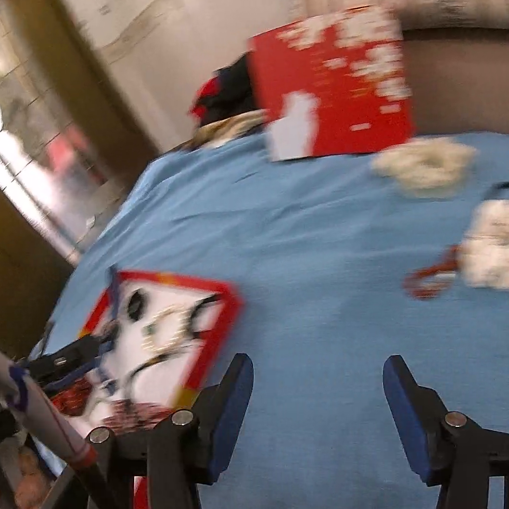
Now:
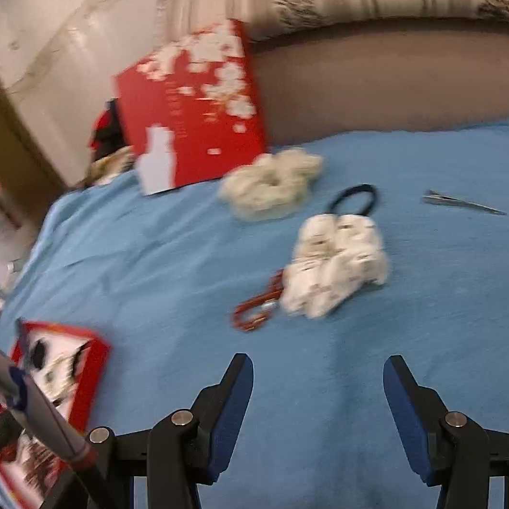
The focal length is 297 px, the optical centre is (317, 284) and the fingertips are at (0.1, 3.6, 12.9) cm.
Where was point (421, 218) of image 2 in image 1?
out of view
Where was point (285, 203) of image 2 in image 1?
[444, 185]
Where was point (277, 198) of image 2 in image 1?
[440, 180]
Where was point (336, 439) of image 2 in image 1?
out of view
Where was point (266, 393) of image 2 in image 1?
[449, 358]
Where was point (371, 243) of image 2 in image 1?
out of view
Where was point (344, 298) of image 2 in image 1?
out of view
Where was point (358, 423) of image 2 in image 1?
out of view
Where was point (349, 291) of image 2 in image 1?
out of view
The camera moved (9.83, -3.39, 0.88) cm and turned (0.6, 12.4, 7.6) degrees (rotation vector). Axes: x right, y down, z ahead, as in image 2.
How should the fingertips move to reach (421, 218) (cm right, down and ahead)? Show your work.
In image 1: out of view, so can't triangulate
Estimated depth ~ 26.9 cm
Right of the camera ~ 10.0 cm
Down from the camera ~ -6.4 cm
From the fingertips = (right, down, depth) - fingertips = (10.0, -6.4, 26.9) - (0.1, 3.6, 12.9) = (9.9, -10.0, 14.0) cm
If I closed now, would that point be between the fingertips? no
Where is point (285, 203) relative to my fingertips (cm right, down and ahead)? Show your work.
In image 1: (444, 185)
Lens distortion: too large to triangulate
Estimated depth ~ 31.5 cm
Right of the camera ~ -3.5 cm
Down from the camera ~ -8.9 cm
From the fingertips = (right, down, depth) - fingertips = (-3.5, -8.9, 31.5) - (0.1, 3.6, 12.9) = (-3.6, -12.5, 18.6) cm
If I closed now, would that point be between the fingertips? no
